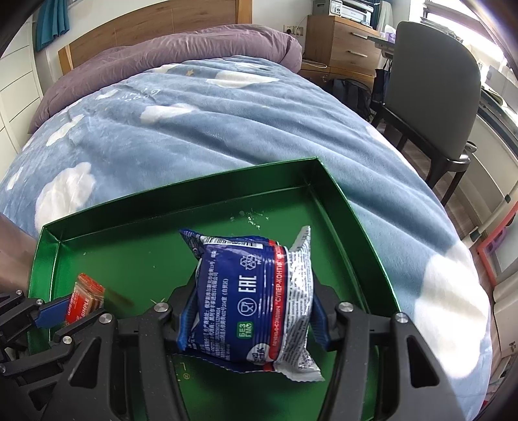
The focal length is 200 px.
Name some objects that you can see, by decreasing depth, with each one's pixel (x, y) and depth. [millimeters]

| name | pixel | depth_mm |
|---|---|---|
| wooden drawer cabinet | [318, 76] | 1051 |
| black backpack | [356, 95] | 976 |
| green tray | [132, 245] | 149 |

